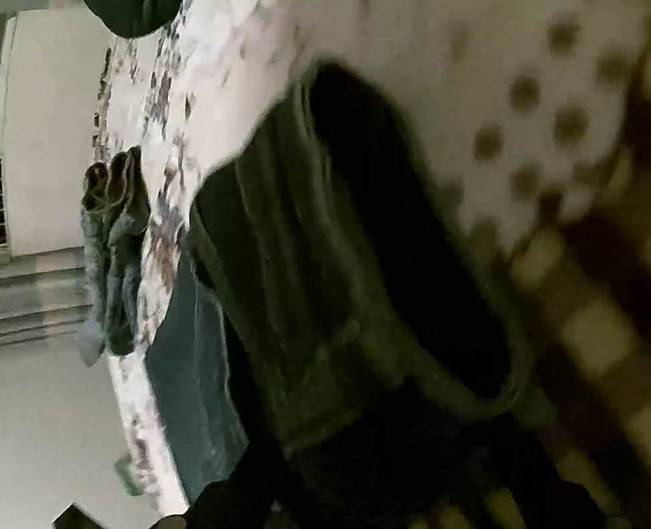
estimated 3D distance, the point at (123,309) to the point at (69,288) ... 172 cm.
the point at (85,505) vs the point at (69,288) nearer camera ... The point at (85,505).
the point at (81,306) z distance from camera ... 211 cm.
the point at (627,376) depth ... 9 cm.
the point at (78,444) vs the point at (459,186) closest ... The point at (459,186).
the point at (123,309) depth (from camera) ... 68 cm.
